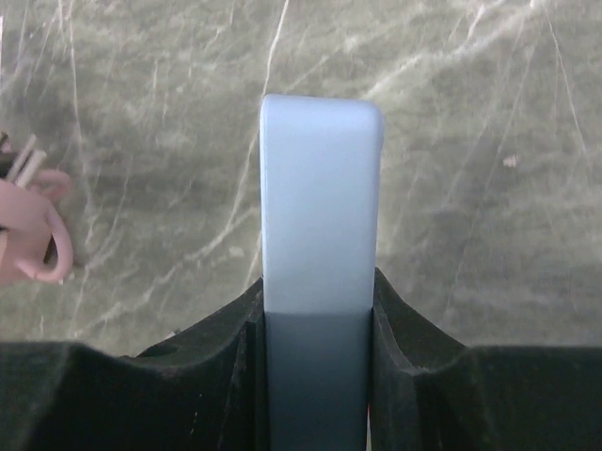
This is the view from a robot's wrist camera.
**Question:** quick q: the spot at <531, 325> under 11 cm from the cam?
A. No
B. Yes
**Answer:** A

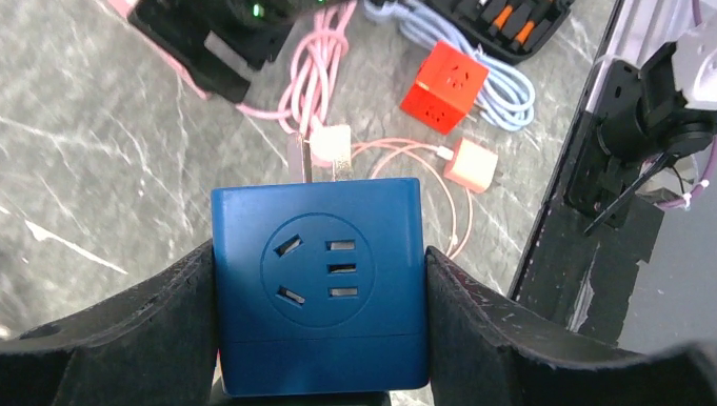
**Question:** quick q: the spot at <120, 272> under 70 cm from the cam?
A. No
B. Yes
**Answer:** B

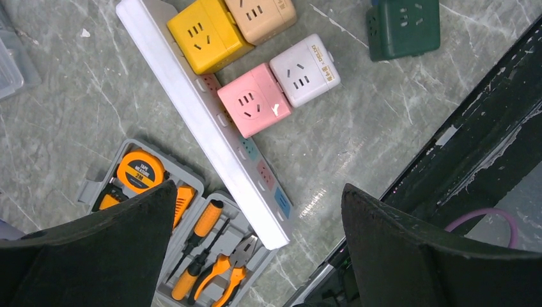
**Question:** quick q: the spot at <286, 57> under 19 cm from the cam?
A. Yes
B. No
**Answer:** B

